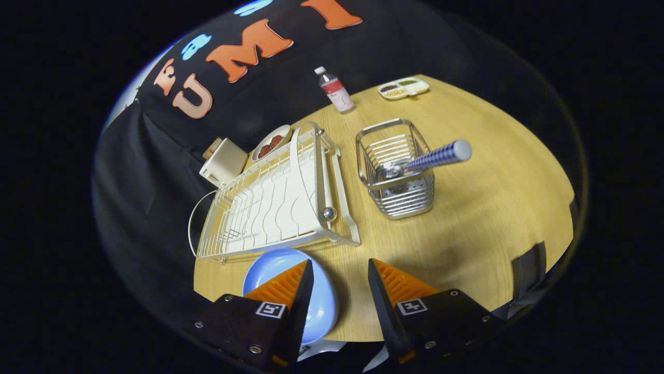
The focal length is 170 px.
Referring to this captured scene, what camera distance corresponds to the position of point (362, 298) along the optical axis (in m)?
0.164

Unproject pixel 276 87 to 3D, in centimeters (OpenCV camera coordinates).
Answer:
(-25.2, -50.9, 54.5)

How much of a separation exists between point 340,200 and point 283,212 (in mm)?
140

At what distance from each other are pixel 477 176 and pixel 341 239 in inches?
8.10

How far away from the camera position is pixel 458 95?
0.266m

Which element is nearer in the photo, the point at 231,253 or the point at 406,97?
the point at 231,253

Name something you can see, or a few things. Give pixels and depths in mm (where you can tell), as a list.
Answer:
- light blue plate (324, 302): 168 mm
- wooden table (467, 223): 152 mm
- pink label (335, 87): 376 mm
- spoon (435, 157)
- white box (224, 161): 554 mm
- metal wire basket (397, 174)

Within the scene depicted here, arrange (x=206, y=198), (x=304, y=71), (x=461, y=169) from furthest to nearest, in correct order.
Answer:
(x=206, y=198) → (x=304, y=71) → (x=461, y=169)

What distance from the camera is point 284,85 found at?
54.0 cm

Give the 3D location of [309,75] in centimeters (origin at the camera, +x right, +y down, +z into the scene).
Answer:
(-10.5, -53.3, 50.7)

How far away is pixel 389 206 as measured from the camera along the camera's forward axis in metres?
0.173

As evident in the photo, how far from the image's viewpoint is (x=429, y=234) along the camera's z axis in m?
0.171

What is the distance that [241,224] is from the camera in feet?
1.285

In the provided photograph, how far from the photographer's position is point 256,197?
1.393 ft

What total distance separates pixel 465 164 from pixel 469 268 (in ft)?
0.538

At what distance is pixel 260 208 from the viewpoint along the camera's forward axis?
383mm

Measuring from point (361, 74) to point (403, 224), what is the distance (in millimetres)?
649
